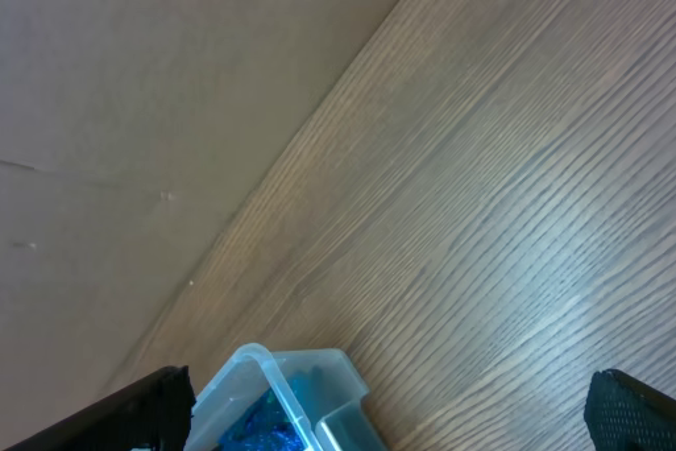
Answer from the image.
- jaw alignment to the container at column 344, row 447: 1.6 inches to the left; 10.4 inches down
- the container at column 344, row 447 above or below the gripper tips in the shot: below
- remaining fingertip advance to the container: 7.8 inches
